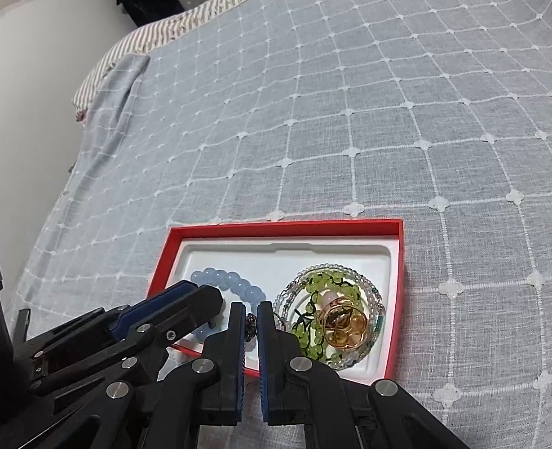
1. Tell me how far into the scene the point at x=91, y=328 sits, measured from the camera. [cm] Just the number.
12.5
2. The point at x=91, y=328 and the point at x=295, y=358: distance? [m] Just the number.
0.122
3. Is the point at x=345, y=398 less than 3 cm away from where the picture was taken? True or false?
false
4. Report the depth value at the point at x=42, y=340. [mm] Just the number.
109
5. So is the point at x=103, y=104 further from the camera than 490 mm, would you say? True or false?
true
